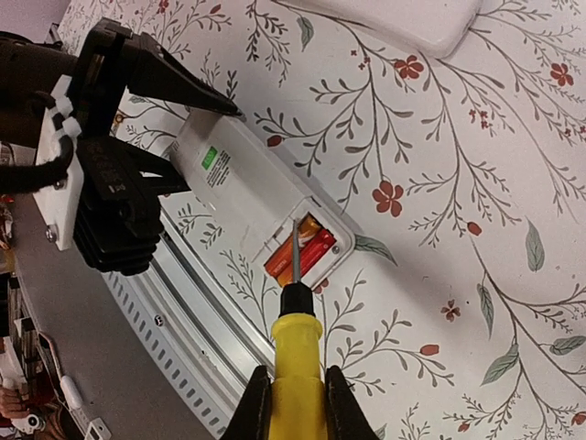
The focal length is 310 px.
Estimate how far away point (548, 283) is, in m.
0.122
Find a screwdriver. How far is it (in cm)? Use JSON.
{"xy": [298, 416], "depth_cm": 6.9}
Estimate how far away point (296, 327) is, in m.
0.102
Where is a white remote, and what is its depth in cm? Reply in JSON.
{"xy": [432, 27], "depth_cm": 12.6}
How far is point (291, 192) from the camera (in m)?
0.168
